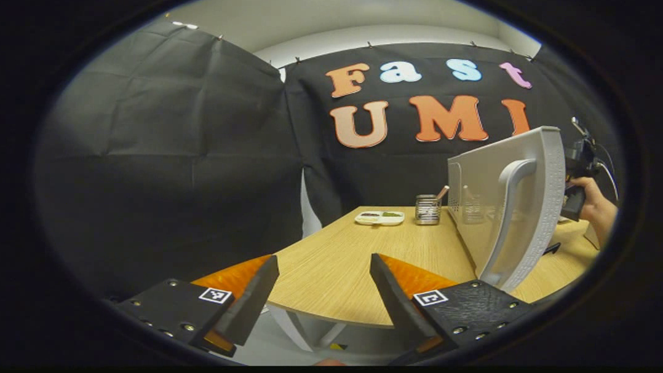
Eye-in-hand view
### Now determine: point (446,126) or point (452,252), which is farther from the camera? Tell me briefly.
My answer is point (446,126).

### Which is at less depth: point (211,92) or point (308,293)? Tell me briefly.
Point (308,293), it seems.

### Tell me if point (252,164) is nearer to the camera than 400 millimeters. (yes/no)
No.

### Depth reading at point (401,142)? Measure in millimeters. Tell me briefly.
Roughly 929 millimeters from the viewpoint.

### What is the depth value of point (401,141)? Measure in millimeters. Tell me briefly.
Looks like 929 millimeters.

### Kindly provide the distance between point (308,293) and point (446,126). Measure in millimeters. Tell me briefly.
I'd say 974 millimeters.

